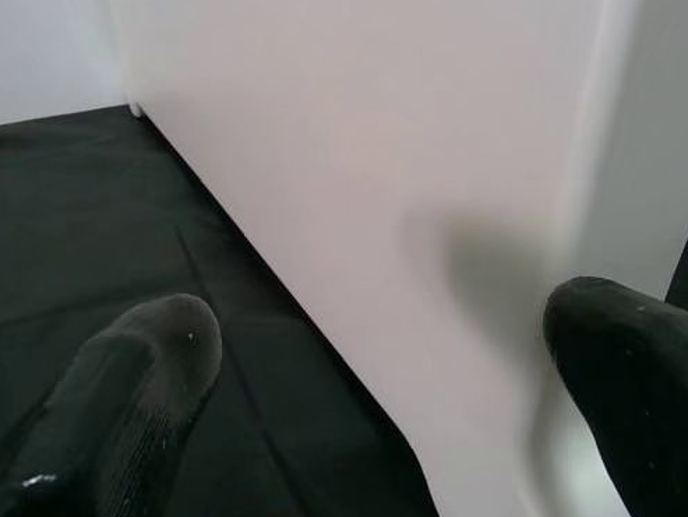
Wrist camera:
<question>what depth is the spot at pixel (450, 270) at</question>
<answer>13.8 centimeters</answer>
<question>what depth is the spot at pixel (179, 250) at</question>
<answer>34.0 centimeters</answer>
<question>what depth is the spot at pixel (430, 239) at</question>
<answer>14.3 centimeters</answer>
<question>what depth is the spot at pixel (318, 436) at</question>
<answer>22.2 centimeters</answer>
<question>what depth is the spot at pixel (222, 292) at</question>
<answer>30.2 centimeters</answer>
